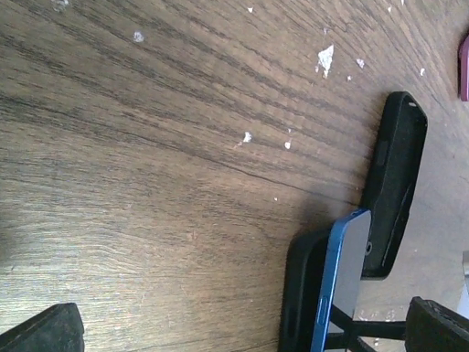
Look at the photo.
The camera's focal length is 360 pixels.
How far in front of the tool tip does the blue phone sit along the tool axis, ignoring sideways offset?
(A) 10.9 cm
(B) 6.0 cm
A

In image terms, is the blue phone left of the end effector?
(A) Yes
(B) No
B

